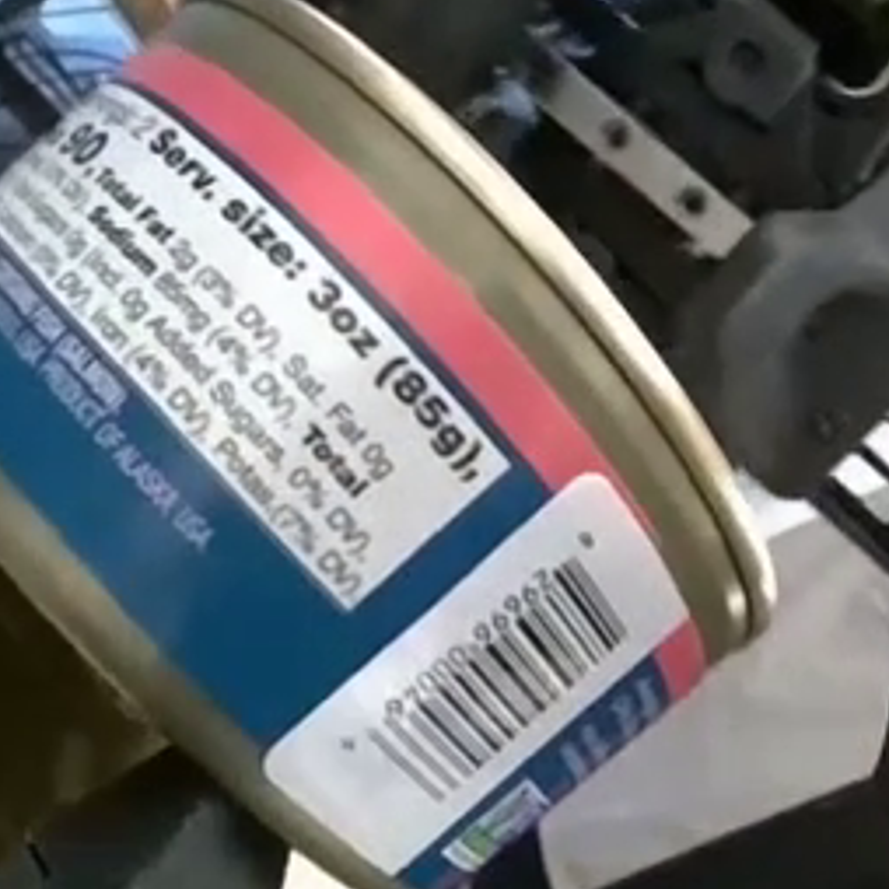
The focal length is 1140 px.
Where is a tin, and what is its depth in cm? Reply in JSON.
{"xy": [274, 390], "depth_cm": 8.3}
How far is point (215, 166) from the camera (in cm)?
8.5
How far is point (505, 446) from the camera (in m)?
0.09
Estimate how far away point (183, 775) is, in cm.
8.5
